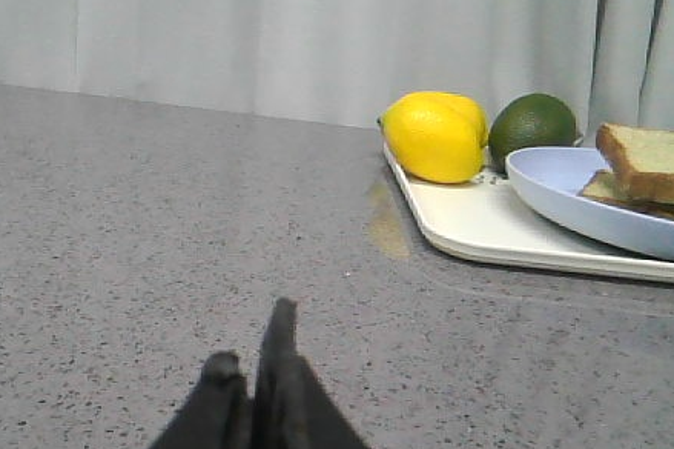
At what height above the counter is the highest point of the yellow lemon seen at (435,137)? Measured up from the counter, the highest point of the yellow lemon seen at (435,137) is at 0.061 m.
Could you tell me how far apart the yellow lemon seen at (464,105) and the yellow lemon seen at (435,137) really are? In the real scene, the yellow lemon seen at (464,105) and the yellow lemon seen at (435,137) are separated by 0.072 m, point to point.
